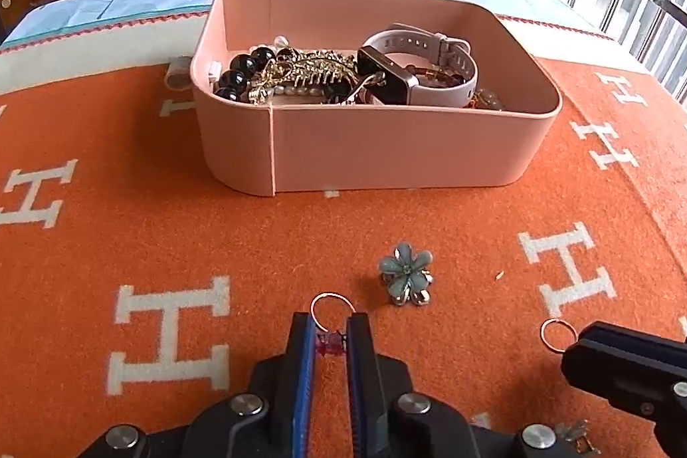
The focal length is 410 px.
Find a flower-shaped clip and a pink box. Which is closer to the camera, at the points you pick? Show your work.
Flower-shaped clip: pixel (407, 278), depth ≈ 14.8 cm
Pink box: pixel (396, 148), depth ≈ 16.8 cm
Depths: 14.8 < 16.8
Answer: flower-shaped clip
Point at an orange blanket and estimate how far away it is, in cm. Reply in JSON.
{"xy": [77, 208], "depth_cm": 16.7}
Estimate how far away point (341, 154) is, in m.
0.17
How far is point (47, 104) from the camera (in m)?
0.21
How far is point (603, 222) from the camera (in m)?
0.19
